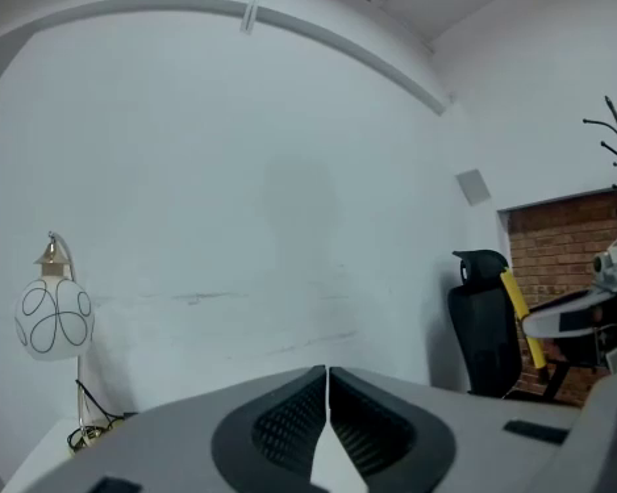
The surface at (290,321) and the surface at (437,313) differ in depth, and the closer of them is the surface at (290,321).
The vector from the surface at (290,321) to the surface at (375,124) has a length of 843mm.
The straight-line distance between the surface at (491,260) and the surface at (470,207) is 540mm.
